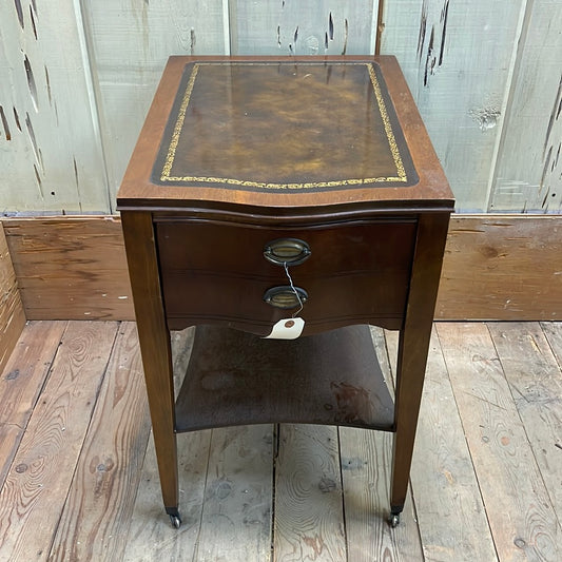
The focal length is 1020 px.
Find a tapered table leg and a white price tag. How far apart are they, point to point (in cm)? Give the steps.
Tapered table leg: at (153, 348), depth ≈ 149.1 cm
White price tag: at (287, 329), depth ≈ 146.2 cm
Offset in the image plane ≈ 19.8 cm
Depth offset = 149.1 - 146.2 = 2.9 cm
Straight-line distance = √(offset in the image plane² + depth offset²) = √(19.8² + 2.9²) = 20.0 cm
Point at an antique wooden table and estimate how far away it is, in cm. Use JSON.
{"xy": [283, 247], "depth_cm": 137.3}
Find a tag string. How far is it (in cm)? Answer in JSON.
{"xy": [293, 289], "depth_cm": 141.0}
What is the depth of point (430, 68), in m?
1.830
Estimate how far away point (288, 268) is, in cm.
139.9
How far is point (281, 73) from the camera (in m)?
1.680
